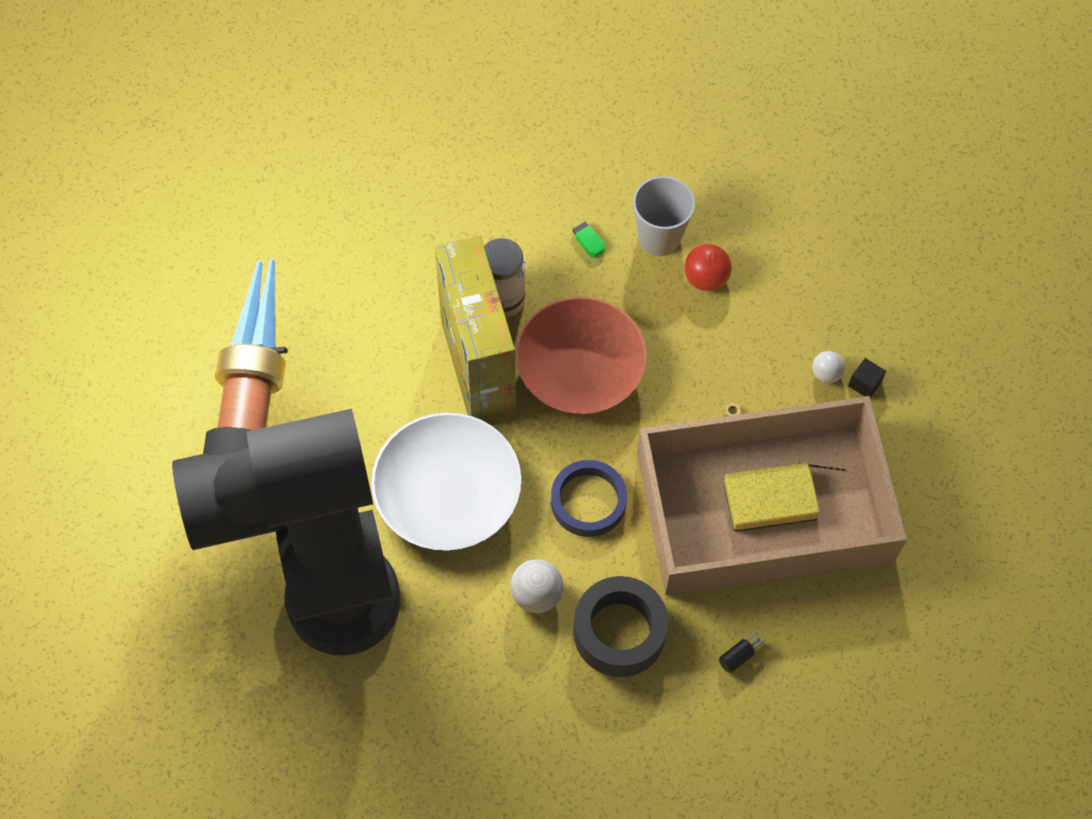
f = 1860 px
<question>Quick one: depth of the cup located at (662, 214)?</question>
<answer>2.58 m.</answer>
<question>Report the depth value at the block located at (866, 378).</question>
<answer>2.45 m.</answer>
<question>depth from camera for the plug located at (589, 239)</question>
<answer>2.56 m.</answer>
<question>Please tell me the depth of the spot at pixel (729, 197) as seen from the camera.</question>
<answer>2.61 m.</answer>
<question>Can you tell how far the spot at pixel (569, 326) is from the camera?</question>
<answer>2.50 m.</answer>
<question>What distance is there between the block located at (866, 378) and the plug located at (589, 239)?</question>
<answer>0.42 m.</answer>
